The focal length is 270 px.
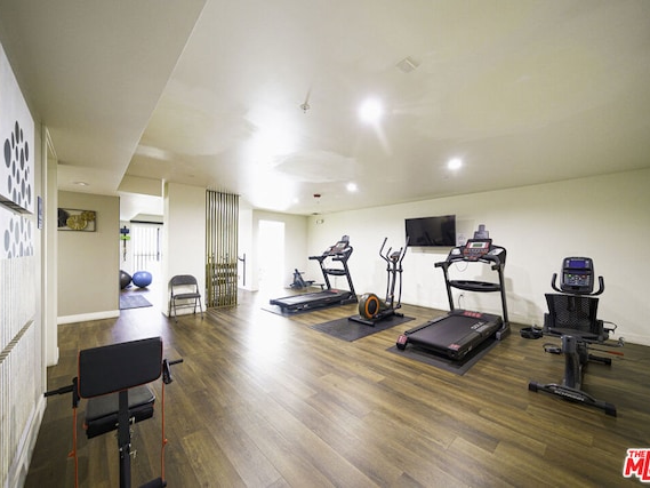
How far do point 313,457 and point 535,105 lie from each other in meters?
3.32

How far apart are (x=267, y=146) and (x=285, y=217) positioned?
19.8ft

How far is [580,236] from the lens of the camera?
4763 millimetres

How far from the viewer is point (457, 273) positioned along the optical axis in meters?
6.13

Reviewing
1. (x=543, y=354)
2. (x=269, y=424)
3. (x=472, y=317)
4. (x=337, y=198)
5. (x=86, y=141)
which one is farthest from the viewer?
(x=337, y=198)

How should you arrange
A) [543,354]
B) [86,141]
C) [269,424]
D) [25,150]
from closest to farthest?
1. [25,150]
2. [269,424]
3. [86,141]
4. [543,354]

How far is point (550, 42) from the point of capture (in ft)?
5.57

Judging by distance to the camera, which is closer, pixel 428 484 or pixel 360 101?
pixel 428 484

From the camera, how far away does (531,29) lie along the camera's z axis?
1588 mm

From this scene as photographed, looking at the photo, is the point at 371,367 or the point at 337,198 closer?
the point at 371,367

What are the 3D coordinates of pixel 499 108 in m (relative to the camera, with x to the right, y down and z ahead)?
(1.54, -1.21, 2.44)

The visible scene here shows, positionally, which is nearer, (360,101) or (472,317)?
(360,101)

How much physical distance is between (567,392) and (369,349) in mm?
2028

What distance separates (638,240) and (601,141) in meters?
2.27

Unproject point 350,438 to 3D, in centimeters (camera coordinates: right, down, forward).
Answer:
(18, 146, 201)

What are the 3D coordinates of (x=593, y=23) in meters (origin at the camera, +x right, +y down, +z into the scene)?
(1.50, -1.24, 1.57)

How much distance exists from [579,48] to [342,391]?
125 inches

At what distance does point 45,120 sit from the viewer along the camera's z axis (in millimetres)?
2169

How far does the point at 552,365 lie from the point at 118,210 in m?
7.41

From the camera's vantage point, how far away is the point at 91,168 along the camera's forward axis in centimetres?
340

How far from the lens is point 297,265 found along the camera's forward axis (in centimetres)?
958

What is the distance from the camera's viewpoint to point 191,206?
5.42m

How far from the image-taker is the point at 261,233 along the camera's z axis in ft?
31.2
